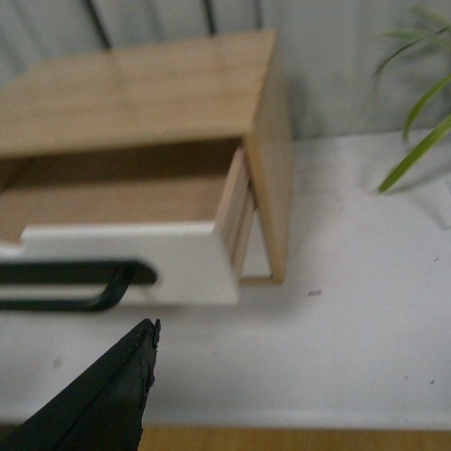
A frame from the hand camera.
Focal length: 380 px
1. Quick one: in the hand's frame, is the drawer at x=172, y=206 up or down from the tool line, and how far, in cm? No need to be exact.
down 10
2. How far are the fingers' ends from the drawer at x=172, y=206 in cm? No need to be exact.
30
